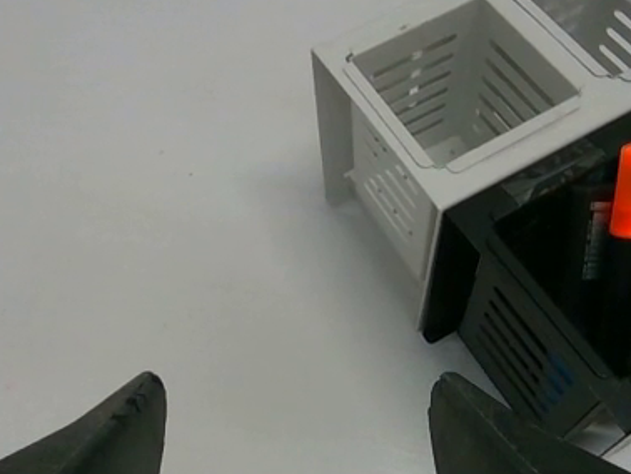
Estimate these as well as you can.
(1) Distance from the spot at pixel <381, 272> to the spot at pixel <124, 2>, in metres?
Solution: 0.320 metres
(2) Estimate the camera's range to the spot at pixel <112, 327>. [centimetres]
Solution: 39.0 centimetres
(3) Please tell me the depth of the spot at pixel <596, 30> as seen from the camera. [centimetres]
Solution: 39.2 centimetres
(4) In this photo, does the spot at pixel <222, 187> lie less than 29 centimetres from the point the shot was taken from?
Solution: nope
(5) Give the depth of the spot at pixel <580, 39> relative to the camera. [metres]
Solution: 0.399 metres
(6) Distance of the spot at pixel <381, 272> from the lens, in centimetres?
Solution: 39.8 centimetres
